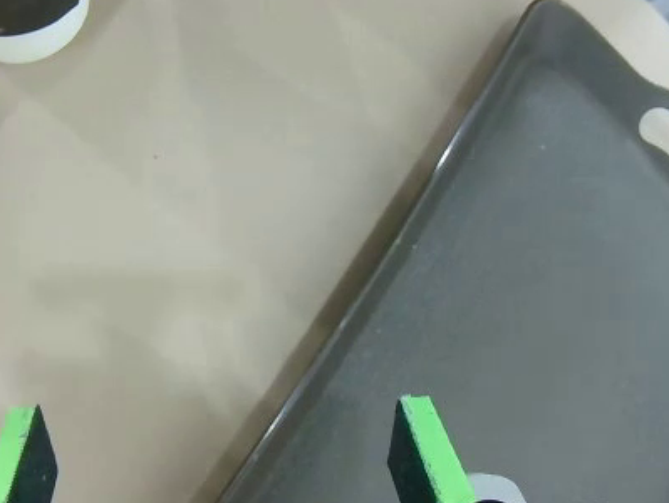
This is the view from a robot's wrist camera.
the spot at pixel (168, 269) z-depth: 24cm
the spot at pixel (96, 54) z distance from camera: 24cm
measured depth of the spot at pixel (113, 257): 24cm
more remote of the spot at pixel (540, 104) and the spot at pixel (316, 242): the spot at pixel (540, 104)
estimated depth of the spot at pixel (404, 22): 30cm
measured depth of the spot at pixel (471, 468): 28cm
